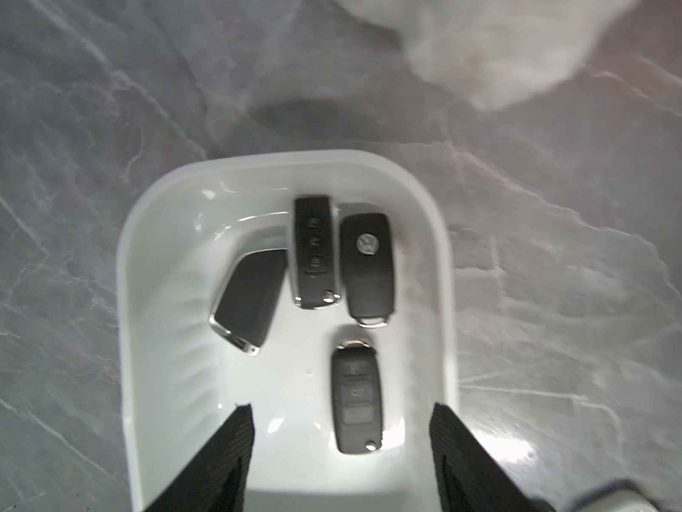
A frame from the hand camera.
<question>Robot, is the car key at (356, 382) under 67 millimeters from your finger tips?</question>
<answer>no</answer>
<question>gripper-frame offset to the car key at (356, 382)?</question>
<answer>6 millimeters to the right, 63 millimeters down, 68 millimeters forward</answer>
